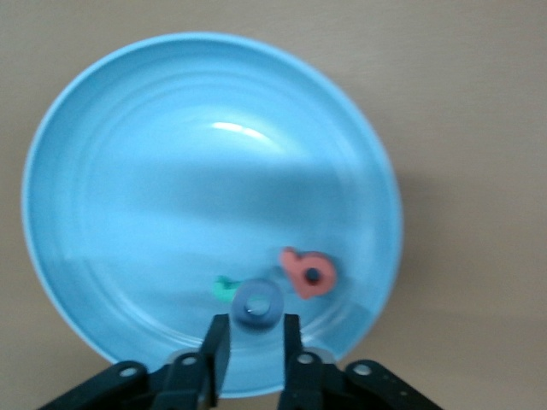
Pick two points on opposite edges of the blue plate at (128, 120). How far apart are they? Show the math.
True size ≈ 19.4 cm
Opposite edges: (22, 209), (397, 190)
Apparent size = sqrt((397 - 22)^2 + (209 - 190)^2) = 375 px
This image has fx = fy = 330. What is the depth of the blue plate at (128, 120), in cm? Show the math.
Distance = focal length * true size / apparent size = 330 * 19.4 / 375 = 17.1 cm
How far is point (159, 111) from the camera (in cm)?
17.5
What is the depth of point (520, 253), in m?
0.189
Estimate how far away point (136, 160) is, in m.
0.184
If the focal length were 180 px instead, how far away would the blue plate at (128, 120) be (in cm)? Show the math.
Distance = focal length * true size / apparent size = 180 * 19.4 / 375 = 9.3 cm
